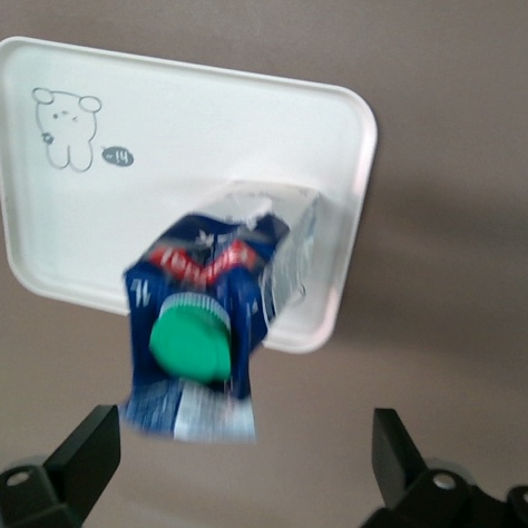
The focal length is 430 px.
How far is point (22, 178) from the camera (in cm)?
38.2
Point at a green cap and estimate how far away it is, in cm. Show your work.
Location: (191, 330)
Edge pixels: (189, 293), (189, 379)
Size in pixels = 379 - 293 = 86 px
Real size ≈ 3.6 cm
Depth = focal length · real size / size in pixels = 430 · 3.6 / 86 = 18.0 cm
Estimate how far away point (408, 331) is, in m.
0.37
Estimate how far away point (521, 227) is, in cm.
32.4
